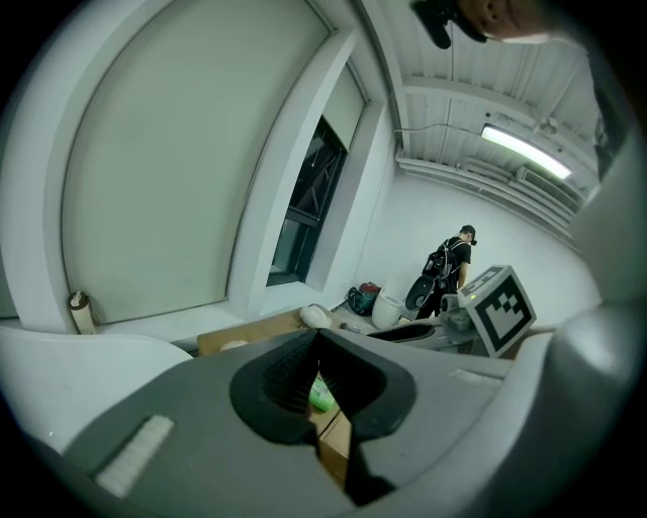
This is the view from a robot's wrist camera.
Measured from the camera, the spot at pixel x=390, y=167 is 6.5 ft away.
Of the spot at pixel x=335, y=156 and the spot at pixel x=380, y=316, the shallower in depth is the spot at pixel x=335, y=156.
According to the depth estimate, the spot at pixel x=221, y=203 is 2.1 ft from the camera.
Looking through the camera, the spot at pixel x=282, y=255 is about 4.9 ft away.
